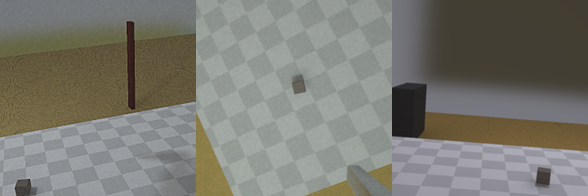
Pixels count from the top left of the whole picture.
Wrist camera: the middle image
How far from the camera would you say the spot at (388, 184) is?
About 48.3 in.

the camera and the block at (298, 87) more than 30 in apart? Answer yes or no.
No.

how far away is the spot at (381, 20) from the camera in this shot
About 15.3 in.

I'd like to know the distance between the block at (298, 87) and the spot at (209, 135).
About 7.9 in.

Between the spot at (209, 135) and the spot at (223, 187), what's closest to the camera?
The spot at (209, 135).

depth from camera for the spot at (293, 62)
About 16.0 in.

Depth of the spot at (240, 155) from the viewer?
About 16.9 in.

